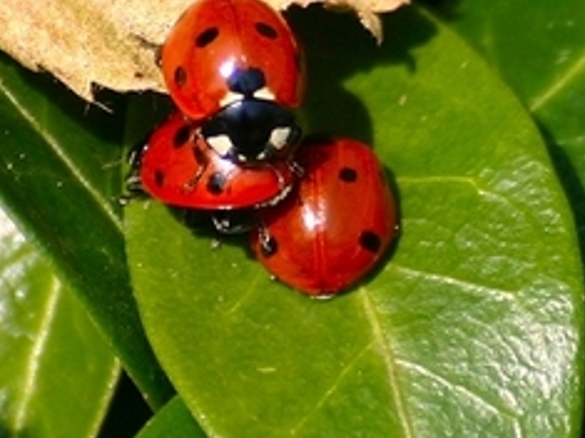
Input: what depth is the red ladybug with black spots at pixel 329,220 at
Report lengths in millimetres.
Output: 100 mm
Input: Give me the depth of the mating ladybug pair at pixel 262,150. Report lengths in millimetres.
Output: 106 mm
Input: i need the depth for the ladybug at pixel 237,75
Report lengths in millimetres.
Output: 102 mm
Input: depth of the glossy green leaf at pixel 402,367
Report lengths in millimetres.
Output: 99 mm
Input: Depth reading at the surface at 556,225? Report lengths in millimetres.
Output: 101 mm
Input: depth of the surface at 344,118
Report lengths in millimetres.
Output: 109 mm
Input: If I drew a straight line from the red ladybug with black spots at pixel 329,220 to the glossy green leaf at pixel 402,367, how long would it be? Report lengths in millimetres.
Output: 6 mm
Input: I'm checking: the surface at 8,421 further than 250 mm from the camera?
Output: no
